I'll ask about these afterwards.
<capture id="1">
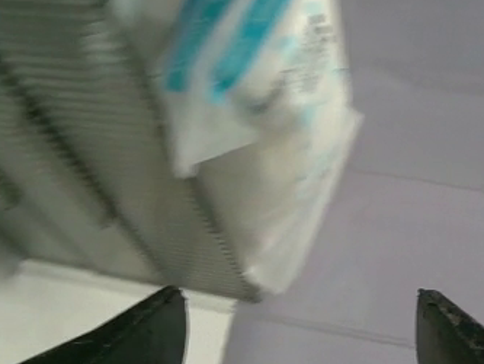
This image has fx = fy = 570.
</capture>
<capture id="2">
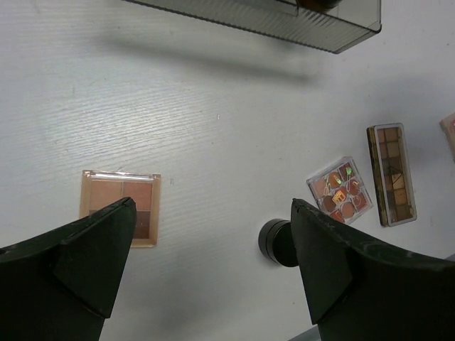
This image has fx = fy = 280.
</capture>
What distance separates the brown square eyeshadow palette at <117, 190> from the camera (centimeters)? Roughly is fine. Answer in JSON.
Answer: {"estimate_cm": 25}
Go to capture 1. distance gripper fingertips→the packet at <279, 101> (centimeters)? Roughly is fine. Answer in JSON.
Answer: {"estimate_cm": 8}
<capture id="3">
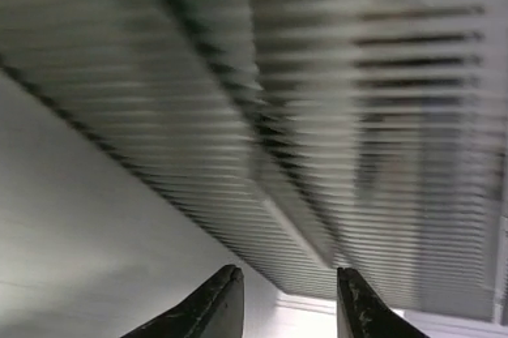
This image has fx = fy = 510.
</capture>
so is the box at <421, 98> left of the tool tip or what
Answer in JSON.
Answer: {"estimate": false}
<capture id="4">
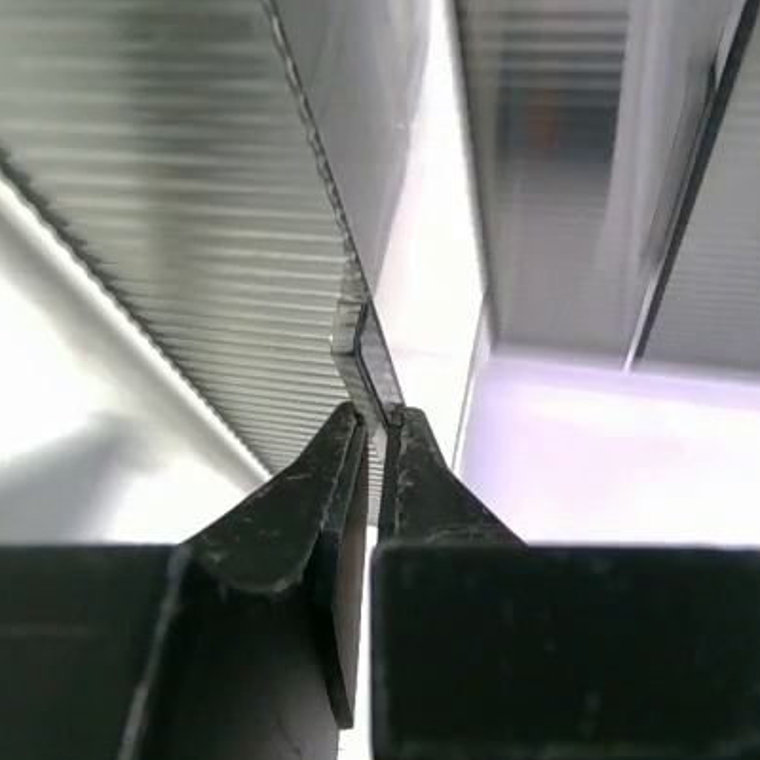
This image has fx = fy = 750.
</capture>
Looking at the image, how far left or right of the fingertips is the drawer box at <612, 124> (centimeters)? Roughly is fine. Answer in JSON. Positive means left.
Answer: {"left_cm": -5}
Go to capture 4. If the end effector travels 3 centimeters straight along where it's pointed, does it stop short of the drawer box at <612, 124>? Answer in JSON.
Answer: {"estimate": true}
